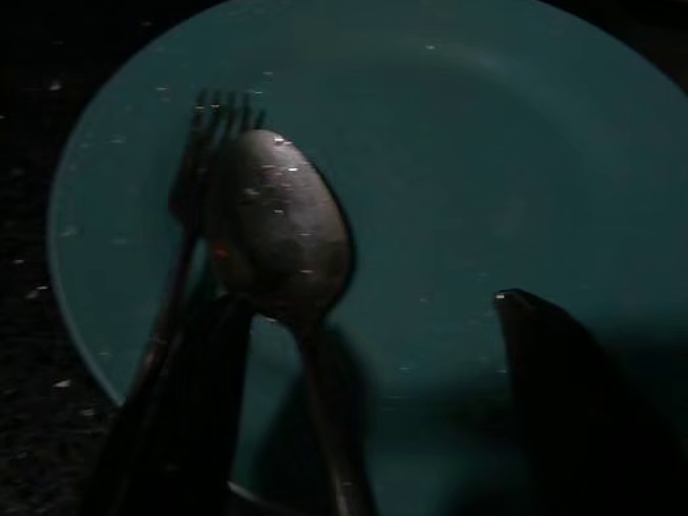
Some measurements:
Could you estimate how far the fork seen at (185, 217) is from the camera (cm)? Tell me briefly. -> Approximately 16.1 centimetres.
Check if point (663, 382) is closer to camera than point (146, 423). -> no
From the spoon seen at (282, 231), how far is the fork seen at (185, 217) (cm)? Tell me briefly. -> ~3.0 centimetres
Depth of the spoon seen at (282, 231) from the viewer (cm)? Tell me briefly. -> Roughly 15.7 centimetres.
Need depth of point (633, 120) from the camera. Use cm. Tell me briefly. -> Close to 18.0 centimetres.
